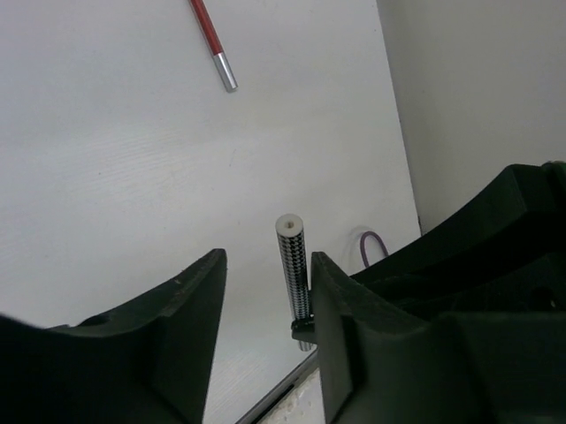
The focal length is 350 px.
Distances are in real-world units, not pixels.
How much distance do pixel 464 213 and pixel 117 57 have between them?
31.9 cm

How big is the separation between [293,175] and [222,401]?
28.9 cm

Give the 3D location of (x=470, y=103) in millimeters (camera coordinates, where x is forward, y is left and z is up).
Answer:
(620, -346, 206)

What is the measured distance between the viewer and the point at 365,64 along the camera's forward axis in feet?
1.86

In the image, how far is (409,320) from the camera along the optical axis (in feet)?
0.25

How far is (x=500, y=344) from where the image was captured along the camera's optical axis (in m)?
0.03

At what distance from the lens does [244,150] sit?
40.9 cm

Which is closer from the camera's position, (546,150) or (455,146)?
(546,150)

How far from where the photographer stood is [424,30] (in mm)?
623

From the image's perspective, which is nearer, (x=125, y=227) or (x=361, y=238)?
(x=125, y=227)

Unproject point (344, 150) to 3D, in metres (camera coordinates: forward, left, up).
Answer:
(0.533, -0.100, 0.103)

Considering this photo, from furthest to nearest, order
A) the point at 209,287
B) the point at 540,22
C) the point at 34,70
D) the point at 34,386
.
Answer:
the point at 540,22, the point at 34,70, the point at 209,287, the point at 34,386

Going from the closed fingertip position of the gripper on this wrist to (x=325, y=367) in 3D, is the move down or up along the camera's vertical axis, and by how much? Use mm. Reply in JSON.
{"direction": "down", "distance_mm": 28}

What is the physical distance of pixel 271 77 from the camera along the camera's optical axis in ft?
1.42

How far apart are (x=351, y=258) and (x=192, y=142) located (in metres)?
0.31

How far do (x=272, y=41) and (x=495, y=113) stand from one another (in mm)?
422

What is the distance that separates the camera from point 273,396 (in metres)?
0.45

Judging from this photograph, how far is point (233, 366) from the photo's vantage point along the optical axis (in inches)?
15.86

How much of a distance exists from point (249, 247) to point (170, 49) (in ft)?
0.76

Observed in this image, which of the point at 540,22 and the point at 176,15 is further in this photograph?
the point at 540,22

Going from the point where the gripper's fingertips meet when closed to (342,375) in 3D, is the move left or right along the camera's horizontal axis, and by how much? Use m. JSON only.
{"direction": "right", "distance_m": 0.019}

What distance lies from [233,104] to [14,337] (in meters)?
0.39

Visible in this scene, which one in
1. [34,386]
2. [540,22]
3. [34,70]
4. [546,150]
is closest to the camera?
[34,386]

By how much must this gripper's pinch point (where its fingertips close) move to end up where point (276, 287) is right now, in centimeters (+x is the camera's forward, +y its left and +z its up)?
(29.6, -0.1, -7.3)

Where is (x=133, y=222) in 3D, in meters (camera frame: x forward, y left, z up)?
(0.326, 0.138, -0.004)

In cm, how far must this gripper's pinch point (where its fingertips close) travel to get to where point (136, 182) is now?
22.6

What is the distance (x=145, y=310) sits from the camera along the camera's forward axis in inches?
3.22
